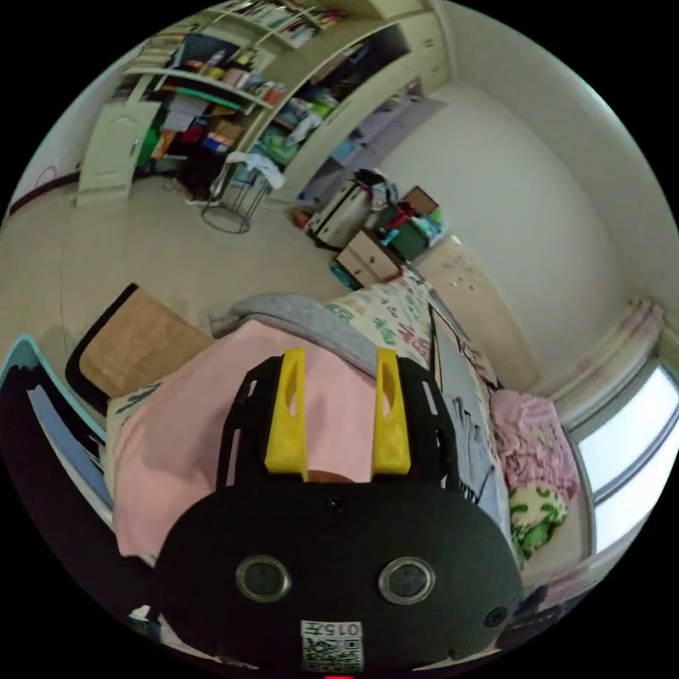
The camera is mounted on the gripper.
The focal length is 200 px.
### Please identify which of point <206, 284> and point <443, 239> is nearest the camera.
Of point <206, 284> and point <443, 239>, the shallower in depth is point <206, 284>.

### Point <394, 343> — depth?
From the look of it, point <394, 343> is 0.92 m from the camera.

### Of point <464, 279> and point <314, 412>, which has the smaller depth?
Of point <464, 279> and point <314, 412>, nearest the camera position is point <314, 412>.

### camera to point <402, 268> distance pls
In this image, the depth of point <402, 268> is roughly 2.26 m.

### What's the depth to point <322, 216>?
Point <322, 216> has a depth from the camera of 2.61 m.

